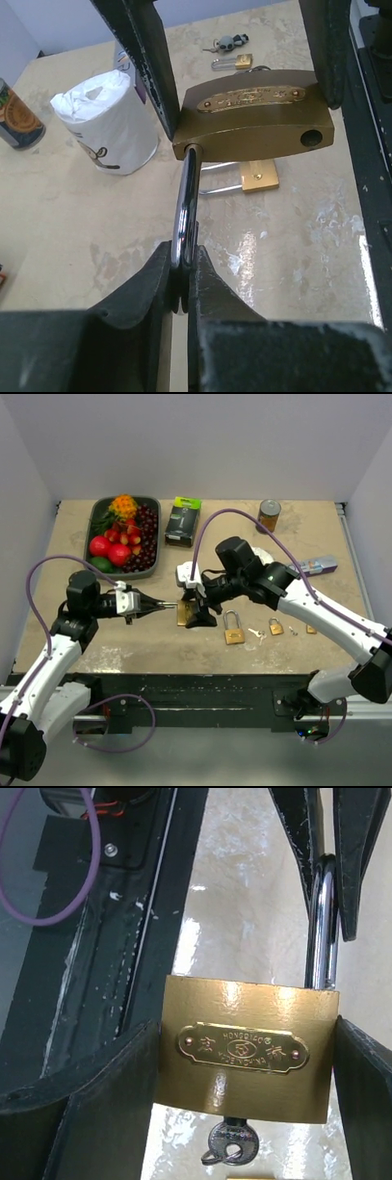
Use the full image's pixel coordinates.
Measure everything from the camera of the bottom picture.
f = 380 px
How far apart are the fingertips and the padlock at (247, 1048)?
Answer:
0.013 m
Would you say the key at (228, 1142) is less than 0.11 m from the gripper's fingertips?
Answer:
Yes
